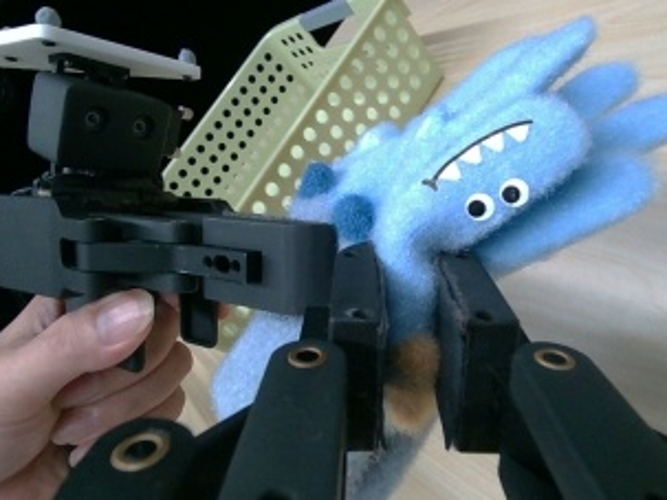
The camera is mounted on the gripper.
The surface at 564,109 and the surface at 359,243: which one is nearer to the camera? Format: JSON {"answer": "surface at 564,109"}
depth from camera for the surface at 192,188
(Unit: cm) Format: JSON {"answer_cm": 48.3}
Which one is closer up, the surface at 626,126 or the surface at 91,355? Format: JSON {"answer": "surface at 626,126"}
